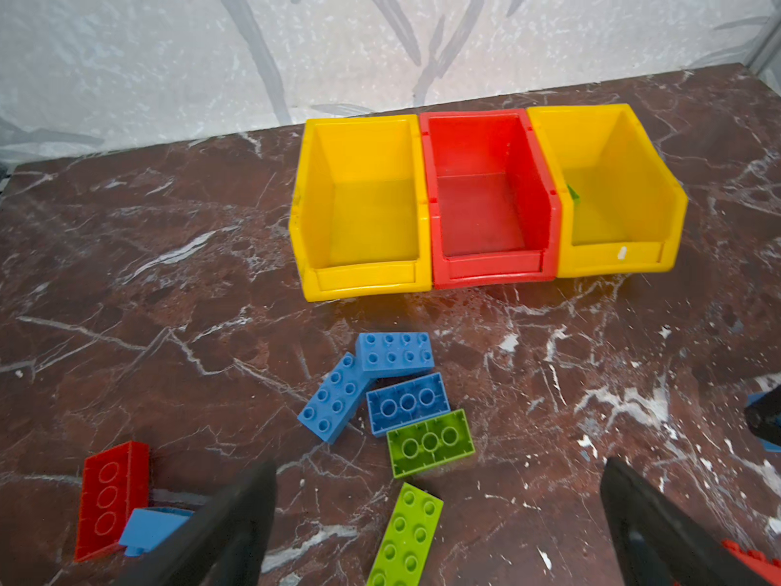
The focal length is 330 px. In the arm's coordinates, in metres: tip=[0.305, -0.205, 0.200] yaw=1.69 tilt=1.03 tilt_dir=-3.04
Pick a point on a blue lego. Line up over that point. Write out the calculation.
Blue lego: pixel (411, 401)
Where the gripper would land: (427, 501)
Error right in the image: about -0.014 m
Error up in the image: about 0.067 m
Image right, in the arm's axes = (cos(yaw), sin(yaw)) = (cos(1.69), sin(1.69)) = (-0.119, 0.993)
Image up, in the arm's axes = (-sin(yaw), cos(yaw)) = (-0.993, -0.119)
Move = error right * image right + error up * image up = -0.014 * (-0.119, 0.993) + 0.067 * (-0.993, -0.119) = (-0.065, -0.022) m
Target = tip + move = (0.305, -0.205) + (-0.065, -0.022) = (0.240, -0.227) m
Length of the move = sqrt((-0.065)^2 + (-0.022)^2) = 0.069 m
Lined up before the move (within 0.02 m)? 0.069 >= 0.02, so no
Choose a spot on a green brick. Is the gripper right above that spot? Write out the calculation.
Green brick: pixel (415, 519)
Where the gripper would land: (427, 501)
Error right in the image: about -0.009 m
Error up in the image: about -0.011 m
Image right, in the arm's axes = (cos(yaw), sin(yaw)) = (cos(1.69), sin(1.69)) = (-0.119, 0.993)
Image up, in the arm's axes = (-sin(yaw), cos(yaw)) = (-0.993, -0.119)
Move = error right * image right + error up * image up = -0.009 * (-0.119, 0.993) + (-0.011) * (-0.993, -0.119) = (0.012, -0.008) m
Target = tip + move = (0.305, -0.205) + (0.012, -0.008) = (0.317, -0.213) m
Length of the move = sqrt(0.012^2 + (-0.008)^2) = 0.014 m
Lined up (within 0.02 m)? 0.014 < 0.02, so yes
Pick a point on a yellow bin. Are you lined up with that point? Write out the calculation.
Yellow bin: pixel (623, 198)
Where the gripper would land: (427, 501)
Error right in the image: about 0.225 m
Error up in the image: about 0.280 m
Image right, in the arm's axes = (cos(yaw), sin(yaw)) = (cos(1.69), sin(1.69)) = (-0.119, 0.993)
Image up, in the arm's axes = (-sin(yaw), cos(yaw)) = (-0.993, -0.119)
Move = error right * image right + error up * image up = 0.225 * (-0.119, 0.993) + 0.280 * (-0.993, -0.119) = (-0.305, 0.190) m
Target = tip + move = (0.305, -0.205) + (-0.305, 0.190) = (0.000, -0.015) m
Length of the move = sqrt((-0.305)^2 + 0.190^2) = 0.359 m
Lined up (within 0.02 m)? 0.359 >= 0.02, so no
